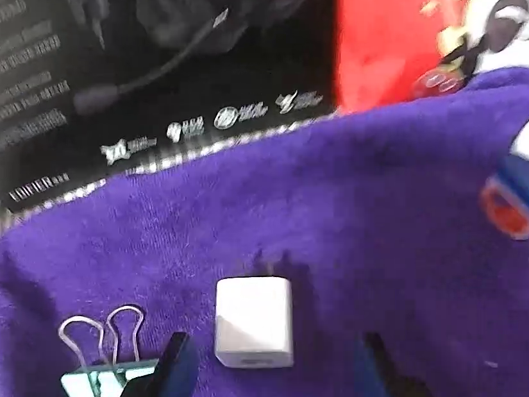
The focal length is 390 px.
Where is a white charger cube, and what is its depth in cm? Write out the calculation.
Position in the image: (251, 307)
Opposite edges: (215, 322), (291, 322)
Size in pixels = 291 - 215 = 76 px
Physical size ~ 2.6 cm
Distance from the camera = focal length * physical size / size in pixels = 390 * 2.6 / 76 = 13.3 cm
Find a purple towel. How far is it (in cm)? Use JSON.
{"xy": [362, 209], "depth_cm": 18.1}
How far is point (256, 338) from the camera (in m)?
0.13
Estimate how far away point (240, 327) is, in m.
0.13
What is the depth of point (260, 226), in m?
0.18
